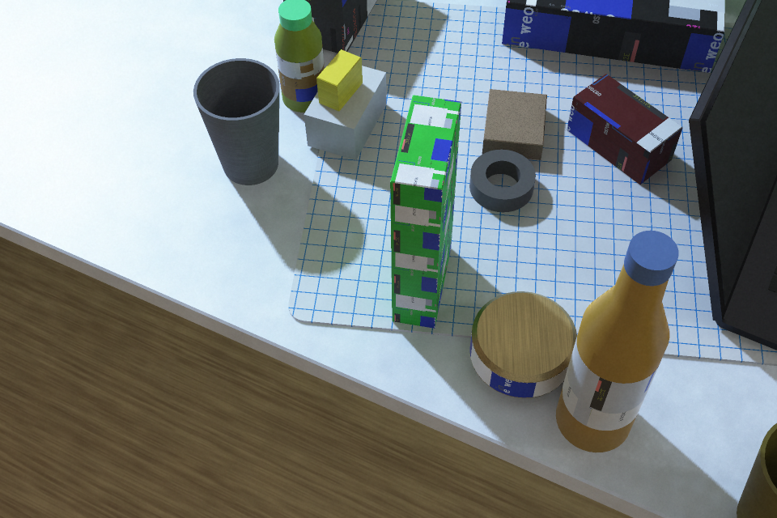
Question: I'm trying to tell which is farther from the camera, the block at (340, 80) or the bottle at (618, 349).
Answer: block

Question: Find the depth of the box at (423, 209). [centimetres] Digits only.
Answer: 70.7

Question: Which of the surface at (76, 390) and the surface at (205, 61) is at the front, depth-wise?
Answer: surface at (205, 61)

